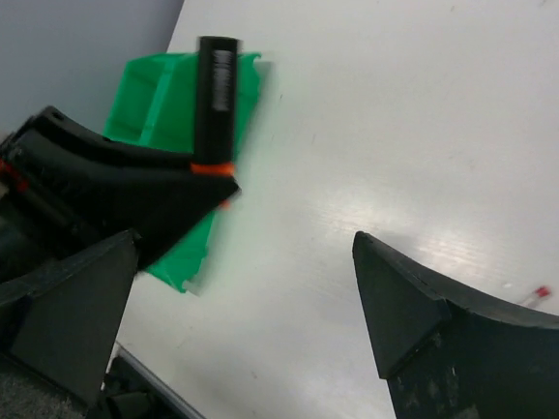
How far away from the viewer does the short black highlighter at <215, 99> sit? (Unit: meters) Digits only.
0.216
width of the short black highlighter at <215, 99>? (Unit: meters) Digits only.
0.022
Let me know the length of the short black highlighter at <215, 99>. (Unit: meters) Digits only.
0.074
